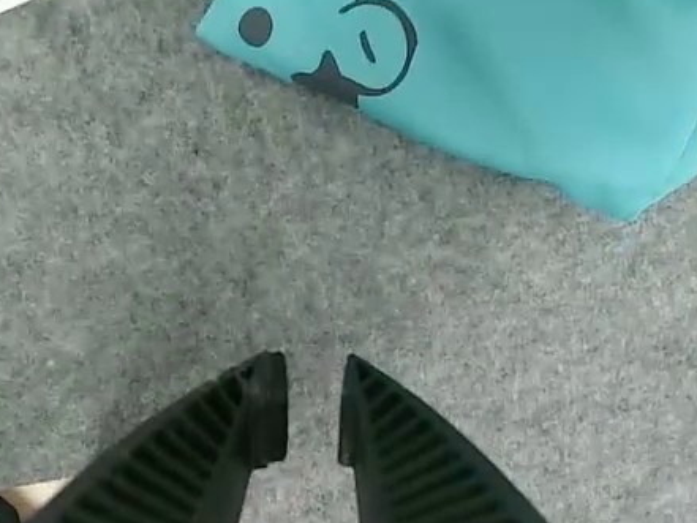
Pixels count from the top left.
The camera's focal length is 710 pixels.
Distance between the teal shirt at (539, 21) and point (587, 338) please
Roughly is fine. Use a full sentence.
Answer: The vector from the teal shirt at (539, 21) to point (587, 338) has a length of 5in.
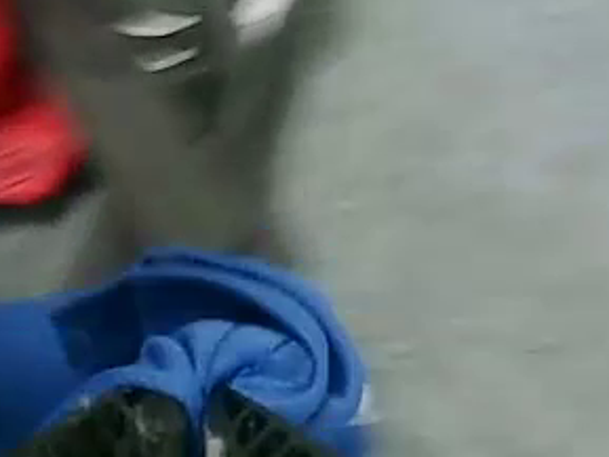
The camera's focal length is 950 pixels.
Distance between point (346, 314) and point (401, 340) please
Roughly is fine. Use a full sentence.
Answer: The vector from point (346, 314) to point (401, 340) has a length of 1in.
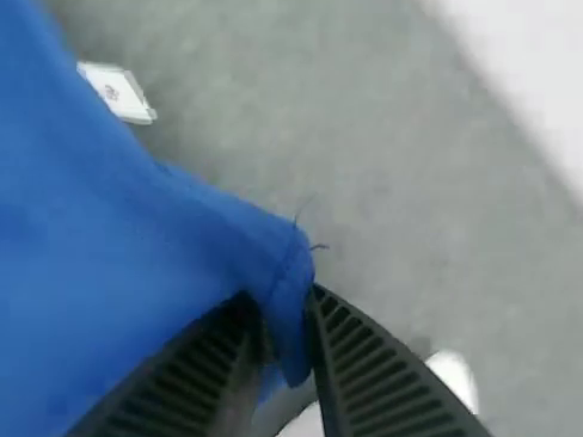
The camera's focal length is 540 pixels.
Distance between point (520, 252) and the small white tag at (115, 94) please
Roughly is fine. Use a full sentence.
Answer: The vector from point (520, 252) to the small white tag at (115, 94) has a length of 12in.
